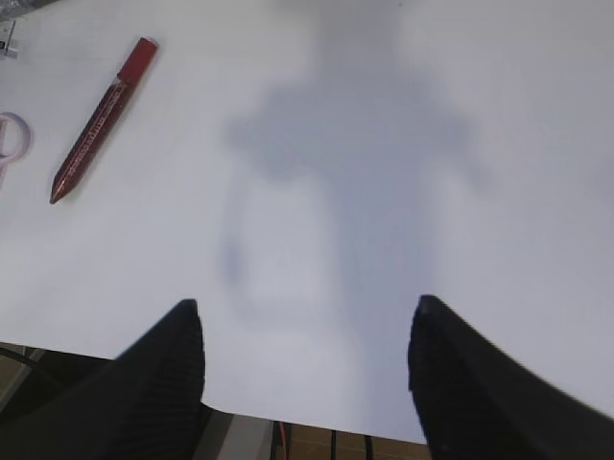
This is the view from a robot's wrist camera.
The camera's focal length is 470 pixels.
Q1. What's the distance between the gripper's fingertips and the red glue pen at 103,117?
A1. Estimated at 26.1 cm.

